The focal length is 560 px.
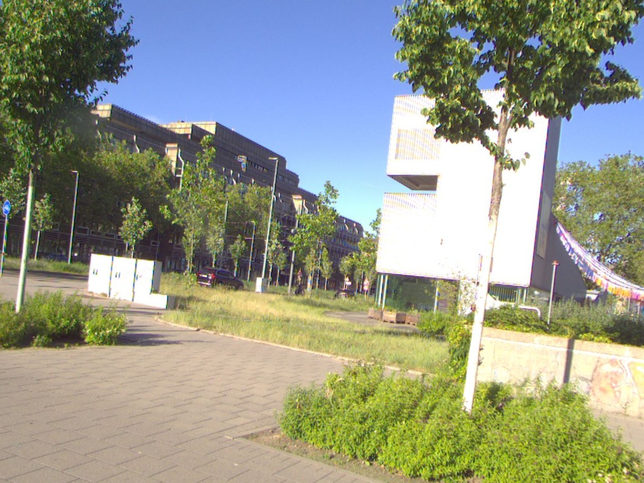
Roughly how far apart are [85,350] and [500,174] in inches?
244

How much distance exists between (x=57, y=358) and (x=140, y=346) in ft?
5.75

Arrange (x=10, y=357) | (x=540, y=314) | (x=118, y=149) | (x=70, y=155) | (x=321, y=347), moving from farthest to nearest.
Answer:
(x=118, y=149), (x=540, y=314), (x=321, y=347), (x=70, y=155), (x=10, y=357)

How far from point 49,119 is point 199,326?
490 centimetres

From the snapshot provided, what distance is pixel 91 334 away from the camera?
27.3 ft

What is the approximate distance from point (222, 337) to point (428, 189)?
1183 inches

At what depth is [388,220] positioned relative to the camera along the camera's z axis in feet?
118

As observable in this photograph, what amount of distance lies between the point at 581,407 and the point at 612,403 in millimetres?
3537

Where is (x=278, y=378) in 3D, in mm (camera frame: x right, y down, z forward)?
(-592, 1785, 7451)

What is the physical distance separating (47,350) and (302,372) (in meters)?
3.57

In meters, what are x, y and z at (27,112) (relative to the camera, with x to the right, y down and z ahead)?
(-4.48, -1.85, 8.75)

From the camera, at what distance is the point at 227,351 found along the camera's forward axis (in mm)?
9309

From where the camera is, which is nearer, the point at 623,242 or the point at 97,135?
the point at 97,135

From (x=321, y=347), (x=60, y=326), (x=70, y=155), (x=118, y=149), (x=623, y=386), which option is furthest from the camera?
(x=118, y=149)

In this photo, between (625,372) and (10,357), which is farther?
(625,372)

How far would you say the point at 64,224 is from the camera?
6779 centimetres

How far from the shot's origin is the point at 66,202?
2523 inches

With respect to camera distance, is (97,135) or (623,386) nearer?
(623,386)

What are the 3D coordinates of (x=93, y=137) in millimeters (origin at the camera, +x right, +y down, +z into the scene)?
(-3644, -1562, 9125)

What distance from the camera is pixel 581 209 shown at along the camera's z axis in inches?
3165

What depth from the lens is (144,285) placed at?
61.9 feet

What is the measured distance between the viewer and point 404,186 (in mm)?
39009

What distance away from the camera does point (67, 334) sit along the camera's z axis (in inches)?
335
